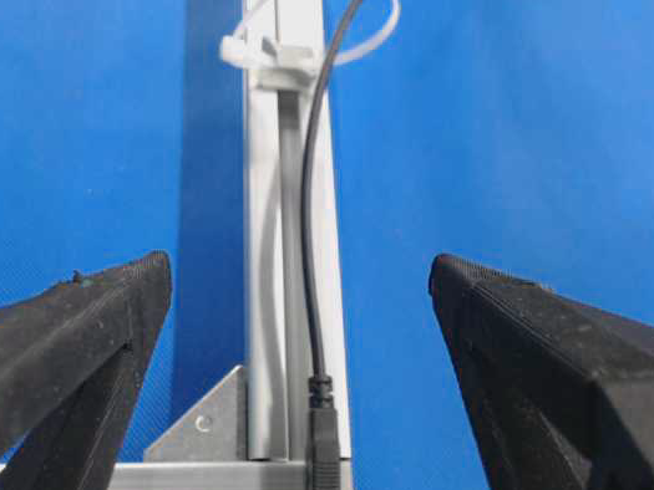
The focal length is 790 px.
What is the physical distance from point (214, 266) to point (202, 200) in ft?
0.090

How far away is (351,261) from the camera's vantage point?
289 mm

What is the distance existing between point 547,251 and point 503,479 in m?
0.192

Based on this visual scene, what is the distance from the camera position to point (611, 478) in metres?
0.083

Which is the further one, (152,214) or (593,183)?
(593,183)

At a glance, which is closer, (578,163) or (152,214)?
(152,214)

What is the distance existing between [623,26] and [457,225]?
148 mm

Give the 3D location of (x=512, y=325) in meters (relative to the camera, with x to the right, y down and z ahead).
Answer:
(0.026, 0.011, 0.112)

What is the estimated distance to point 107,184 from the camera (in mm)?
286

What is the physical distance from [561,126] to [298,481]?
196 millimetres

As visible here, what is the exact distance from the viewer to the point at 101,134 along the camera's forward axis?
0.296 m

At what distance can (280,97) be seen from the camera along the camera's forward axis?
0.291 metres

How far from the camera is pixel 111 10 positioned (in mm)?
325

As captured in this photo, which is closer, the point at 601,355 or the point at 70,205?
the point at 601,355

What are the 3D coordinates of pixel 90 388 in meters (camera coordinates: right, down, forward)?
(-0.038, 0.023, 0.125)

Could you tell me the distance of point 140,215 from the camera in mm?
282

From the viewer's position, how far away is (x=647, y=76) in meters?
0.362
